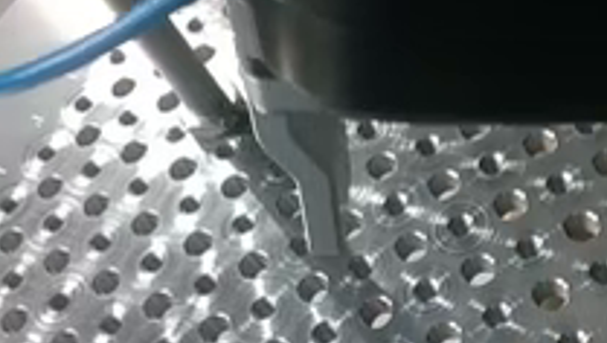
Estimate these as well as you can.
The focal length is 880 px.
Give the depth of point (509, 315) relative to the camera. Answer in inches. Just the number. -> 8.3
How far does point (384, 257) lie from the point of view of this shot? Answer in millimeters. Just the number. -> 232
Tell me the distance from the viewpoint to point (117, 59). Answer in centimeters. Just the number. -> 31.4
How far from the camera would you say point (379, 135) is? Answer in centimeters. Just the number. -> 25.4
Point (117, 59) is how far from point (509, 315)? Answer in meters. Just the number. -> 0.169
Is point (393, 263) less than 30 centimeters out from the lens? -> Yes.
